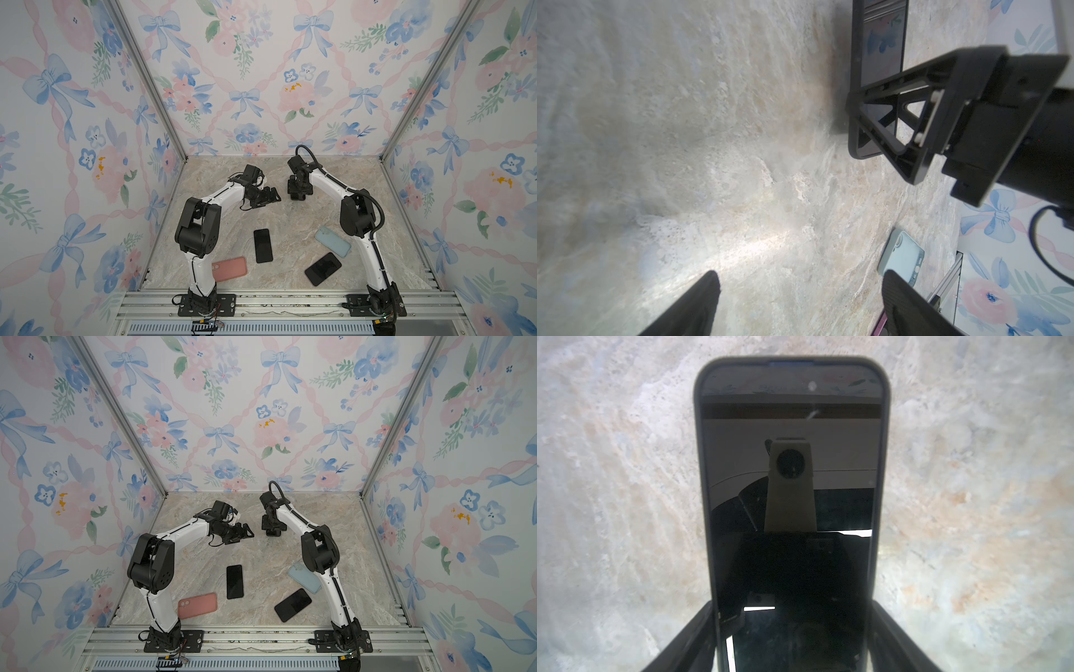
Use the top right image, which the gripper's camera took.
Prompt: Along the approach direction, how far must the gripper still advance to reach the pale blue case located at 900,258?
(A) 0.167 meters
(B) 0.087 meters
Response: (A) 0.167 meters

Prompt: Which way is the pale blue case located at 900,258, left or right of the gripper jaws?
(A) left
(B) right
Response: (B) right

